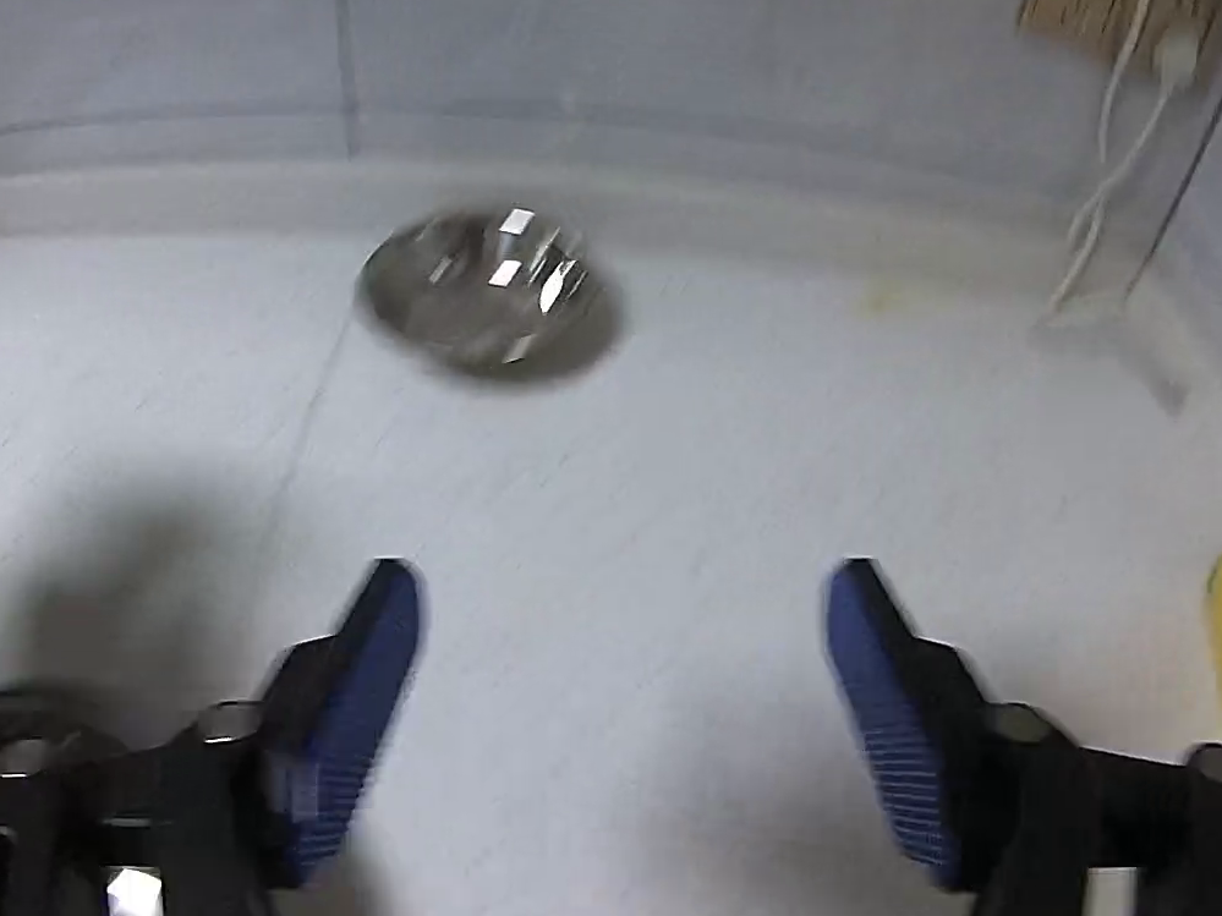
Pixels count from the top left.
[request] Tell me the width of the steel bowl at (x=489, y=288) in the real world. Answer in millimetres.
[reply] 120 mm
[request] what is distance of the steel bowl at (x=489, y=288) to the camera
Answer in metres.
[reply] 0.419 m
